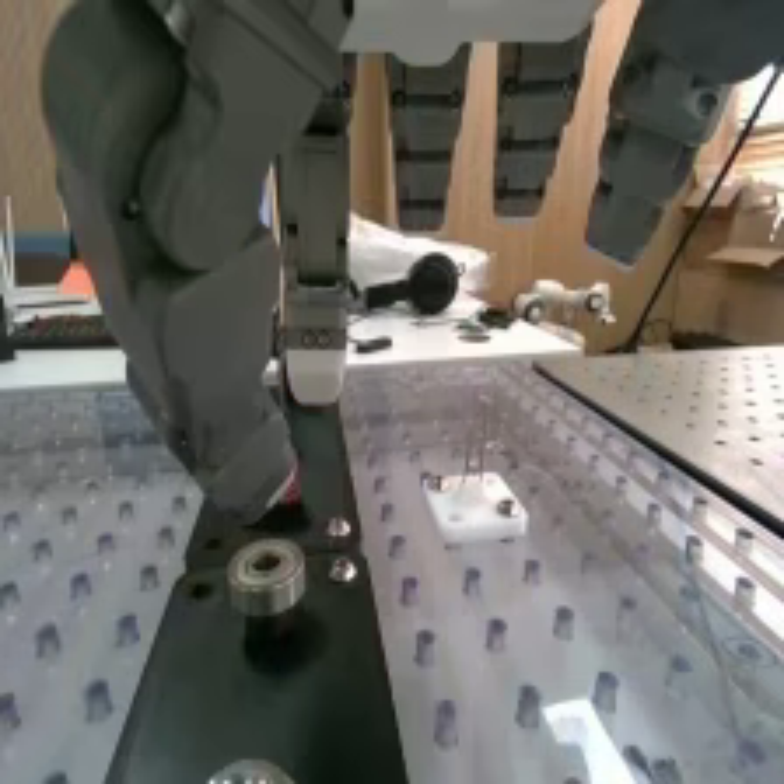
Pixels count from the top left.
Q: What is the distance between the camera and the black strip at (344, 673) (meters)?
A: 0.133 meters
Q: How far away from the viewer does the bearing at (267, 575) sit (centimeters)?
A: 14.2 centimeters
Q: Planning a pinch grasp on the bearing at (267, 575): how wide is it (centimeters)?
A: 2.2 centimeters
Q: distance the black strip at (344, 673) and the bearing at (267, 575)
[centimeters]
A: 3.1 centimeters
